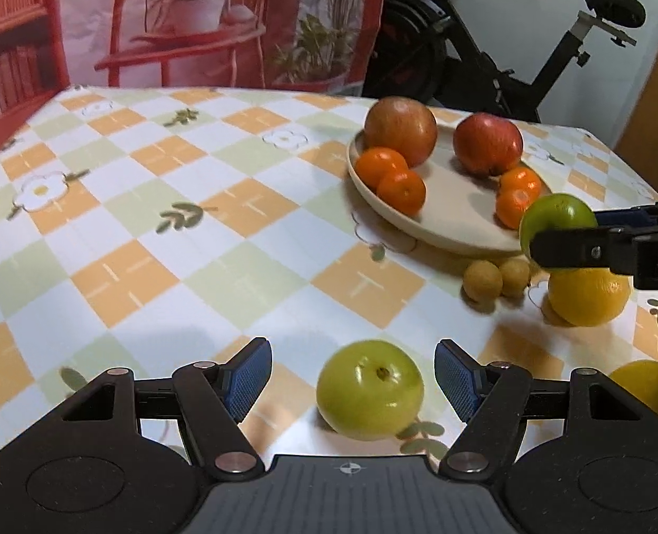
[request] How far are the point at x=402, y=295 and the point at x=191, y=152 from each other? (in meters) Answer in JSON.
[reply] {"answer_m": 0.227}
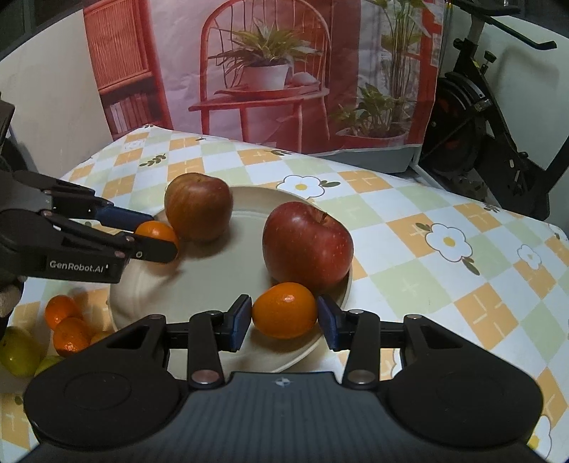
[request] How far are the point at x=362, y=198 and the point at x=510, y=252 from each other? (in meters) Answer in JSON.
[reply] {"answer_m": 0.195}
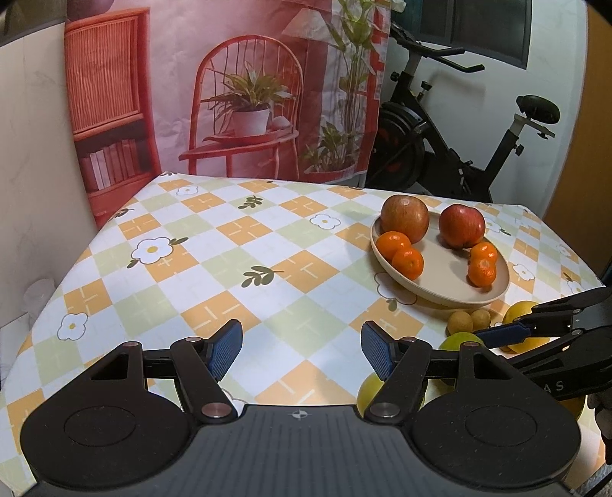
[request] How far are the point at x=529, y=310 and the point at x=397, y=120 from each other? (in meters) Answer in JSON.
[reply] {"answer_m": 1.276}
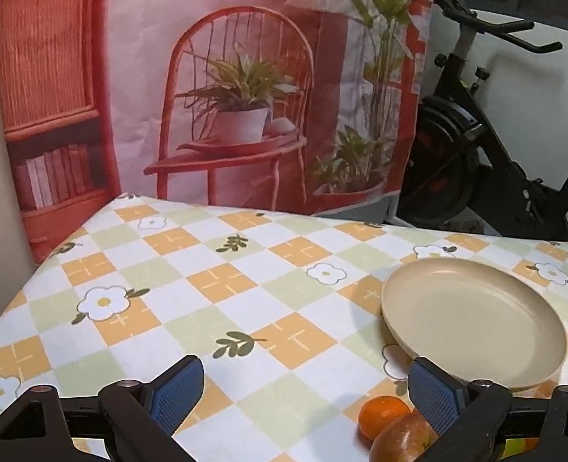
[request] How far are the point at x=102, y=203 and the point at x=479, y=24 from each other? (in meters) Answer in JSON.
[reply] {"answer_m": 1.131}
